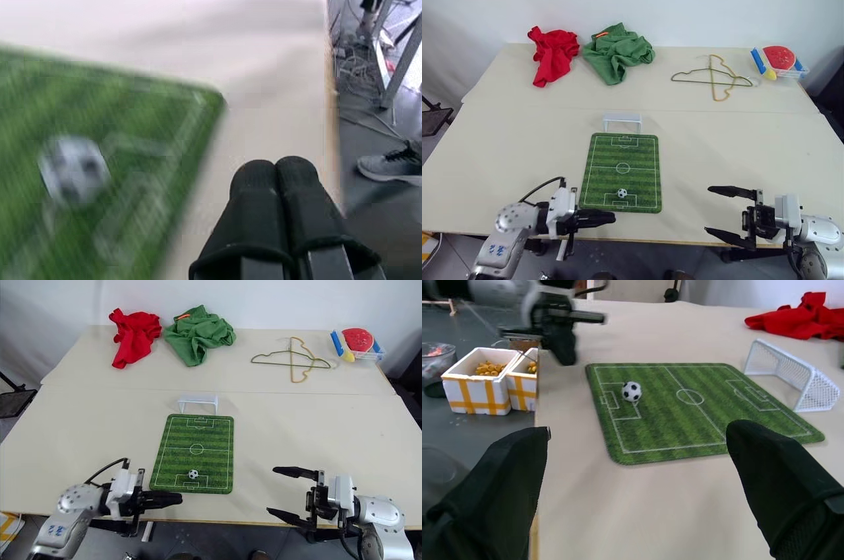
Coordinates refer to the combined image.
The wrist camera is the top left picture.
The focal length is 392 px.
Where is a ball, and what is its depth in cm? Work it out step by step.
Location: (72, 170)
Opposite edges: (44, 181), (103, 158)
Size in the image = sqrt((103 - 44)^2 + (181 - 158)^2) = 63 px
Physical size ≈ 2.3 cm
Distance from the camera = focal length * physical size / size in the image = 392 * 2.3 / 63 = 14.3 cm
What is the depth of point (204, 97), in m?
0.208
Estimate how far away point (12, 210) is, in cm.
13.6
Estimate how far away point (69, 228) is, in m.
0.133
